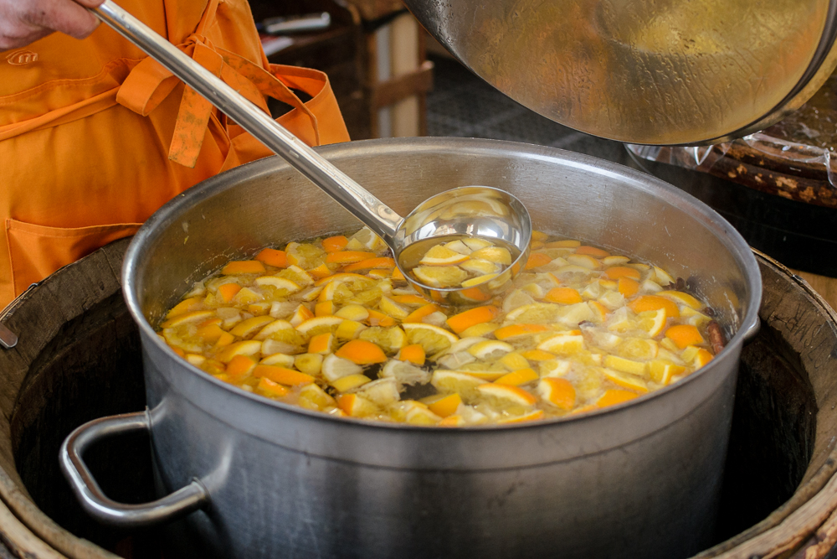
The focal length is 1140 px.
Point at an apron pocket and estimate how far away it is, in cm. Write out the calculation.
Pixel: (54, 247)
Edge pixels: (11, 259), (141, 224)
Size in pixels = √((141 - 11)² + (259 - 224)²) = 135 px
Actual size ≈ 11.4 cm
Distance from the camera = focal length · actual size / size in pixels = 1140 · 11.4 / 135 = 96.3 cm
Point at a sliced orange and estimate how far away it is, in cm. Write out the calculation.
Pixel: (282, 375)
Edge pixels: (253, 370), (313, 381)
Size in pixels = √((313 - 253)² + (381 - 370)²) = 61 px
Actual size ≈ 4.8 cm
Distance from the camera = focal length · actual size / size in pixels = 1140 · 4.8 / 61 = 89.7 cm
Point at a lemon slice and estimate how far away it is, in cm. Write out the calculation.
Pixel: (456, 383)
Edge pixels: (432, 377), (486, 383)
Size in pixels = √((486 - 432)² + (383 - 377)²) = 54 px
Actual size ≈ 4.2 cm
Distance from the camera = focal length · actual size / size in pixels = 1140 · 4.2 / 54 = 88.7 cm
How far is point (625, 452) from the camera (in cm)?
72.7
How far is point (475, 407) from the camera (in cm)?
84.8
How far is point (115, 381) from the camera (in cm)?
100.5
